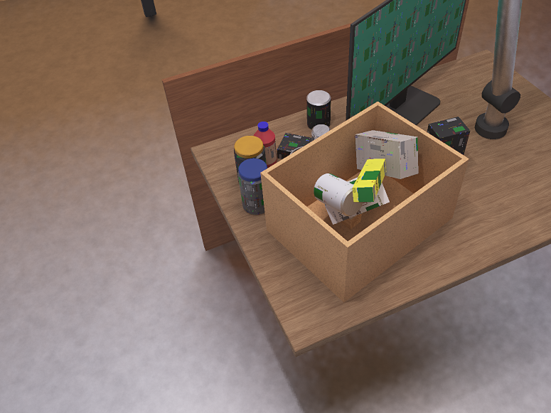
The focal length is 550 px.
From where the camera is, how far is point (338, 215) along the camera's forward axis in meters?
1.380

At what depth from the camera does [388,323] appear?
2.094 metres

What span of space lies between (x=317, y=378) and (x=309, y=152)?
37.04 inches

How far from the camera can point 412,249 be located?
1.427 m

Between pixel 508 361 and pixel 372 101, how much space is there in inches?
42.29

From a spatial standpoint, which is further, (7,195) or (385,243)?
(7,195)

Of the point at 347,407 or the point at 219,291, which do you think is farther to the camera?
the point at 219,291

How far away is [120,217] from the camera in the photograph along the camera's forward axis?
2526mm

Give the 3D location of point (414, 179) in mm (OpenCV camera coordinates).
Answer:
(381, -74, 1513)

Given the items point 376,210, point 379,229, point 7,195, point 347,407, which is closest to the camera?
point 379,229

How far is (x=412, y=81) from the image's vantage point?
1.746 m

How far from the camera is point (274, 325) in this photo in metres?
2.116

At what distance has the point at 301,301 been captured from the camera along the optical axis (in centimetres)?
134.5

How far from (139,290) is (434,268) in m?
1.302

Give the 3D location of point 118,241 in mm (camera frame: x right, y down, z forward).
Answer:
(-689, 153, 2433)

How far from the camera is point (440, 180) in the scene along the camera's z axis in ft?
4.216

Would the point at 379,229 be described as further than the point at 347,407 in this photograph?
No

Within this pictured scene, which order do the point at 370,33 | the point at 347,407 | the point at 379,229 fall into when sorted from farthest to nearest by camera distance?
the point at 347,407
the point at 370,33
the point at 379,229

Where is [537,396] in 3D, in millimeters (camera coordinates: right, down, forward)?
(890, 644, 1880)

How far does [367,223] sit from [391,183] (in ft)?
0.554

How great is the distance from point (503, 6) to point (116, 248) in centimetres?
176.3

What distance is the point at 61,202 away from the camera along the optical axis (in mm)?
2606

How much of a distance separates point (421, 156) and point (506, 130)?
0.402 meters
